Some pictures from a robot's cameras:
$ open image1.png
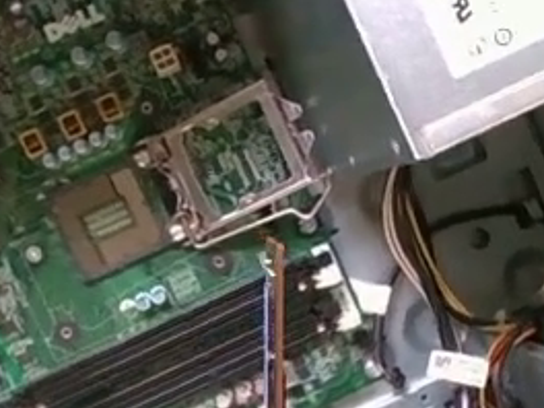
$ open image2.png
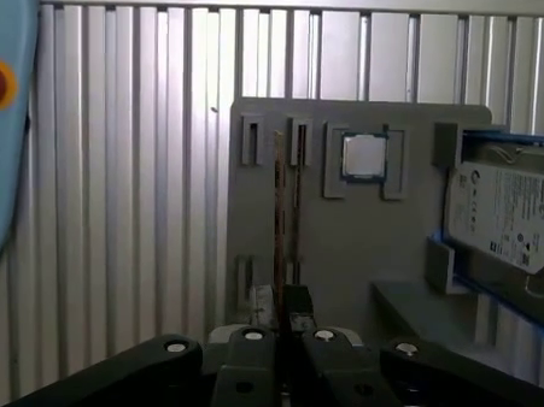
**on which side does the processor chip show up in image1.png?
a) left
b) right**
a

